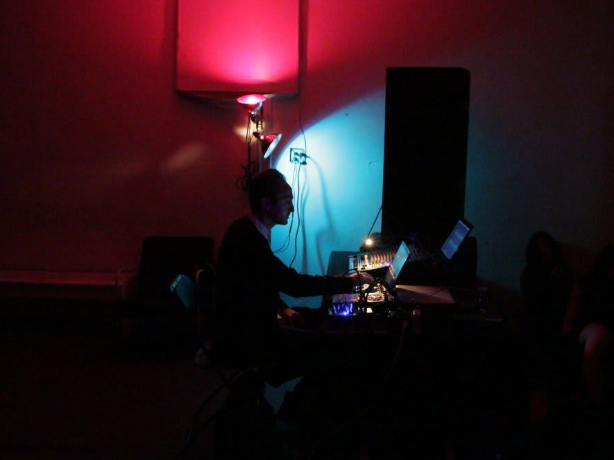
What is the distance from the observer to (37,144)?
4.35m

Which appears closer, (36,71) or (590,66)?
(590,66)

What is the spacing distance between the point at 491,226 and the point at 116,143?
2.93 metres

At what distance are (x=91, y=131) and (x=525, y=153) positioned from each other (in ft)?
10.8

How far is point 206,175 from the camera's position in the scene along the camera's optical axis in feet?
13.9

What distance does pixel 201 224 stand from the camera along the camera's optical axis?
14.1 feet

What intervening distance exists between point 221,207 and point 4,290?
5.69 feet

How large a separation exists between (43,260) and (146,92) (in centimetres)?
163

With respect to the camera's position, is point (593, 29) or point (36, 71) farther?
point (36, 71)

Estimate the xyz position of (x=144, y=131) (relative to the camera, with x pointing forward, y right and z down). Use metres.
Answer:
(4.25, -1.28, -0.78)

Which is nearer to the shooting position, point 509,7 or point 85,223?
point 509,7

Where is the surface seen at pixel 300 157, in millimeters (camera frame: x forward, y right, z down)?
(4084, -47, -550)

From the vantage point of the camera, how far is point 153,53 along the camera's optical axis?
4.15m

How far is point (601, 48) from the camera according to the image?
141 inches

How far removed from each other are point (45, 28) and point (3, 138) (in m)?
0.94

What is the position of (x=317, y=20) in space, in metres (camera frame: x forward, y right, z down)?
(3.96, 0.08, -1.54)

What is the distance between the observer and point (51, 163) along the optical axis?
4.35 meters

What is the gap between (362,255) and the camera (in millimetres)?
2846

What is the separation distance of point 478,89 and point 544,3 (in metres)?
0.70

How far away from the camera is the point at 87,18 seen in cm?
419

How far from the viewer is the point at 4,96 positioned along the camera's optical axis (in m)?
4.34
